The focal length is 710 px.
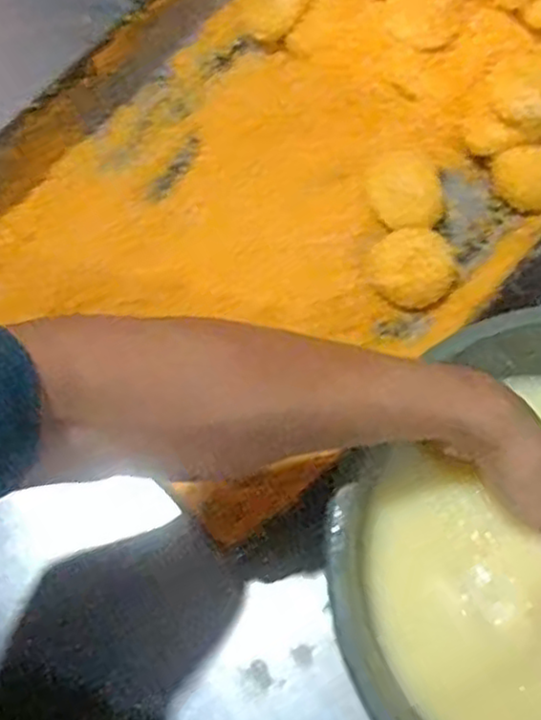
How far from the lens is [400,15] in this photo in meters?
0.58

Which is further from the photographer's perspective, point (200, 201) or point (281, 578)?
point (200, 201)

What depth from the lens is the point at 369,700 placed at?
0.38m

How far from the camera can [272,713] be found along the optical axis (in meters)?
0.48

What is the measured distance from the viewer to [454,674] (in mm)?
412

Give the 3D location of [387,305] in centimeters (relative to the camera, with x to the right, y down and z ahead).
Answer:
(9.1, -4.2, 54.9)

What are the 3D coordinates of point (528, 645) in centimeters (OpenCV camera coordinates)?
(15.0, 16.6, 40.5)

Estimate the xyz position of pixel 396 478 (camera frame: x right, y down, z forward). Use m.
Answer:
(0.078, 0.074, 0.439)

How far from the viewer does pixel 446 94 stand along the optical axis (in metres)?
0.58

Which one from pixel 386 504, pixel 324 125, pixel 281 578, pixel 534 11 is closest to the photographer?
pixel 386 504

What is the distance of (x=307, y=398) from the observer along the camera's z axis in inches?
12.72

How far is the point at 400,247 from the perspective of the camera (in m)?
0.54

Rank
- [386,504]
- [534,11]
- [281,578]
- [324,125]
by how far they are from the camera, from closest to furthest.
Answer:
[386,504] < [281,578] < [534,11] < [324,125]

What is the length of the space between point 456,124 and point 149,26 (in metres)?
0.27

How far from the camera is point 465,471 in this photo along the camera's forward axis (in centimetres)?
43.3

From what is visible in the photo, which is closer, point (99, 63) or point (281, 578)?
point (281, 578)

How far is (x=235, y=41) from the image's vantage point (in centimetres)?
64.7

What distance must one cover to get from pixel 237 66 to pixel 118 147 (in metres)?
0.13

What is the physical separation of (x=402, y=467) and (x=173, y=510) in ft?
0.58

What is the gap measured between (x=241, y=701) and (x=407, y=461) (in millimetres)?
201

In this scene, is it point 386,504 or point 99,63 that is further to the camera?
point 99,63

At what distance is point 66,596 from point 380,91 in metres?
0.47

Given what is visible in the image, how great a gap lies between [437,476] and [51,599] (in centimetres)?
28.8
